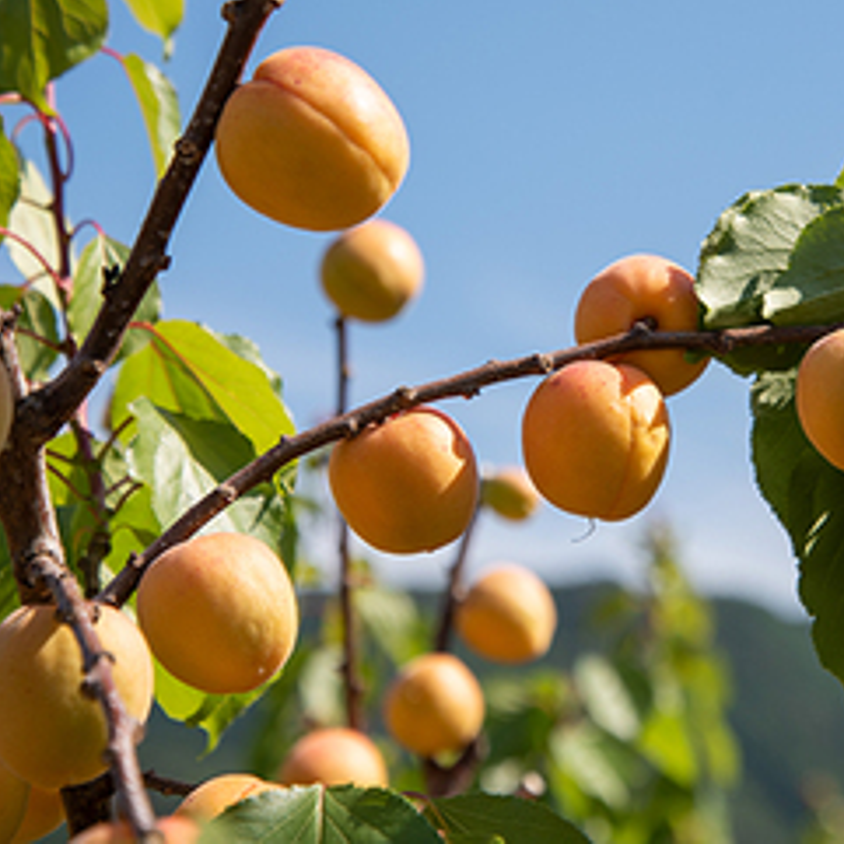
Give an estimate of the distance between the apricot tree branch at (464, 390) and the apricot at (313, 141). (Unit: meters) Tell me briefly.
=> distance from the apricot tree branch at (464, 390) to the apricot at (313, 141) is roughly 0.072 m
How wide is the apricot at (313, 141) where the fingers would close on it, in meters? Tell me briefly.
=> To fit around the apricot at (313, 141), the fingers should spread 0.045 m.
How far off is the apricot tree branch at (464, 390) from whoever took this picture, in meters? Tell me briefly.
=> From the viewpoint of this photo, the apricot tree branch at (464, 390) is 0.397 m away.
